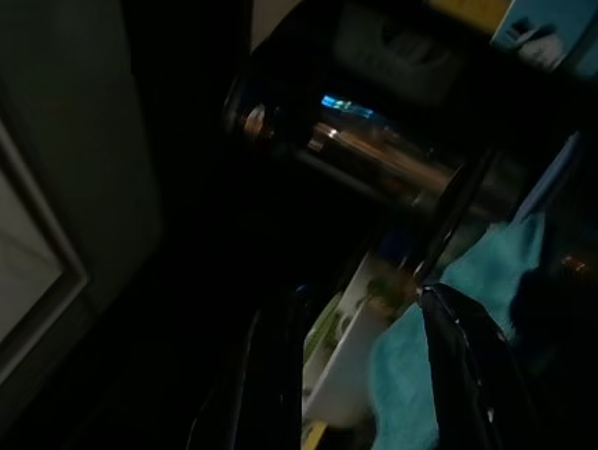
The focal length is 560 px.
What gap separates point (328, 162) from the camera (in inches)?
23.25

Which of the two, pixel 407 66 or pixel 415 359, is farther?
pixel 407 66

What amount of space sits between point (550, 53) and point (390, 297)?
1.249 feet

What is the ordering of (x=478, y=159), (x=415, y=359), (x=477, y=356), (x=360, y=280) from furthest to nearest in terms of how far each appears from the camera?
(x=360, y=280), (x=478, y=159), (x=415, y=359), (x=477, y=356)

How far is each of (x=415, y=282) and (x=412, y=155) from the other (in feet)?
0.780

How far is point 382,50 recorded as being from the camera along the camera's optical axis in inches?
21.61

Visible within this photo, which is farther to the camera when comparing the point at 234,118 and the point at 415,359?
the point at 234,118

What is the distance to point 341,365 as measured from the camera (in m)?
0.598

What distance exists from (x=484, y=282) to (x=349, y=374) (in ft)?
0.946

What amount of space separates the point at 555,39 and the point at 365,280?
40.7 cm

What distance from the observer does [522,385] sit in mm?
77

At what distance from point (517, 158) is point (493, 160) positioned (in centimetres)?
1.9

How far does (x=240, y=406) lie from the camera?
0.248 ft

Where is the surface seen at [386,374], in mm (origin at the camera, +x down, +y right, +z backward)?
(113, 66, -415)

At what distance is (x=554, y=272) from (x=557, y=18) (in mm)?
225

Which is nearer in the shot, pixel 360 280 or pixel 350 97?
pixel 350 97

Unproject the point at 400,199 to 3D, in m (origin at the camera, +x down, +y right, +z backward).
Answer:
(-0.028, 0.111, -0.607)

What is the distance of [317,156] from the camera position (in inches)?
22.91

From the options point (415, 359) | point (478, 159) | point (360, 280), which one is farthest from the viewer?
point (360, 280)

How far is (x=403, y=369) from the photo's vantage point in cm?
38.9

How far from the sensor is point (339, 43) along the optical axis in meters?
0.552

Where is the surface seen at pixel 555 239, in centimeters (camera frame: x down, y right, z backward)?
(0.8, 14.3, -30.5)

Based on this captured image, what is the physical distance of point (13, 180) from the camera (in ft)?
3.495
